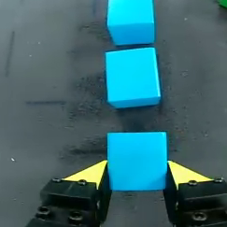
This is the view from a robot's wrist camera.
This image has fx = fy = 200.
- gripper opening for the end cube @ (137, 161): 0.032 m.
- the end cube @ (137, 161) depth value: 0.099 m.
